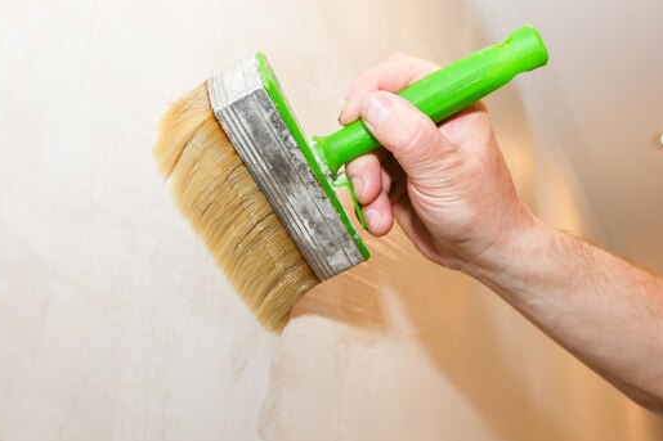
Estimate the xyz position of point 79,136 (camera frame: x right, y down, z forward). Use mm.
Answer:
(-151, -50, 437)

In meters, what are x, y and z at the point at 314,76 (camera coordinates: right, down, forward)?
(-0.02, -0.15, 0.75)

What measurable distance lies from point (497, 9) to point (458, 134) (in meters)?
0.98

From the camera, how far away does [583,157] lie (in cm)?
205

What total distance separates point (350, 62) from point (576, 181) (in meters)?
1.46

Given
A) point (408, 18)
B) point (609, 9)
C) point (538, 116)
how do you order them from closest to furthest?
1. point (408, 18)
2. point (609, 9)
3. point (538, 116)

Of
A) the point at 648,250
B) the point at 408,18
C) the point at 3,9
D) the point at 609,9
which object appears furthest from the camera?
the point at 648,250

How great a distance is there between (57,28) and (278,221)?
0.70 ft

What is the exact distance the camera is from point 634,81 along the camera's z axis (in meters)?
1.69

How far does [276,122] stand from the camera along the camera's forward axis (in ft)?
1.65

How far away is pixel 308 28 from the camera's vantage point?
744 mm

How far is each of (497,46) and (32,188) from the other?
0.34m

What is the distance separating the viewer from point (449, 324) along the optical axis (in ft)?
3.34

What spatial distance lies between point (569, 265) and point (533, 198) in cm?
94

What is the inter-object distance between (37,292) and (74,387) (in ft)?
0.19

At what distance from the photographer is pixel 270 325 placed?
0.60 m

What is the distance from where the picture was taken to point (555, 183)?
6.14 feet

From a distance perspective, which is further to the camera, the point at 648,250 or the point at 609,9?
the point at 648,250

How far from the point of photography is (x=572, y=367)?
1758mm

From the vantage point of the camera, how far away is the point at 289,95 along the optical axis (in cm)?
69

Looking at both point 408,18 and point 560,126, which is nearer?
point 408,18

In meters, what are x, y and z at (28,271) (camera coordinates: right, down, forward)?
(-0.16, 0.03, 0.39)

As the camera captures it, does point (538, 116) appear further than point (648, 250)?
No
